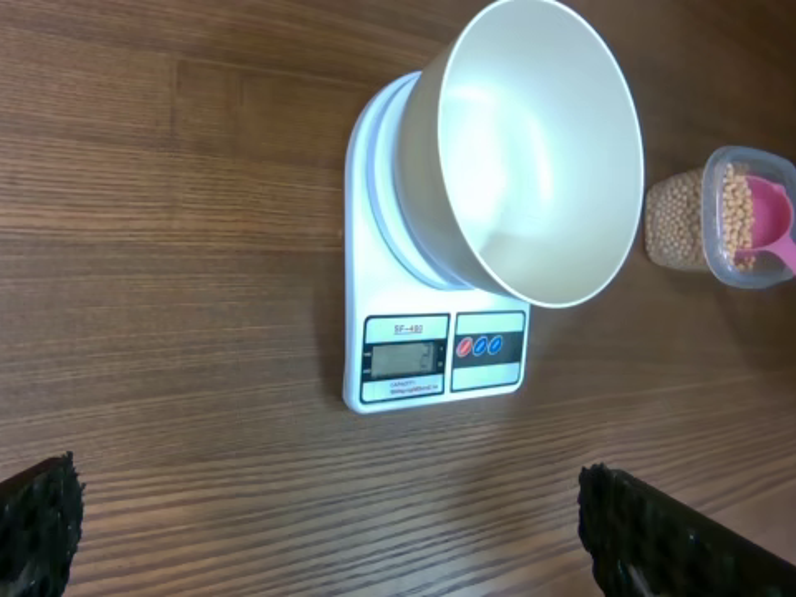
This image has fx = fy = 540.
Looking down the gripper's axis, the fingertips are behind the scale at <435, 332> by 236 mm.
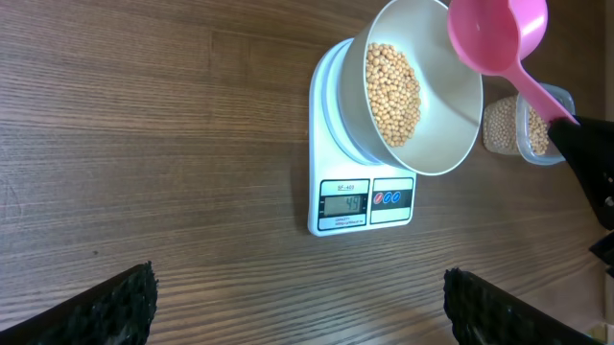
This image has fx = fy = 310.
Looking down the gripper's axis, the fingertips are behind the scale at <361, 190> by 236 mm.
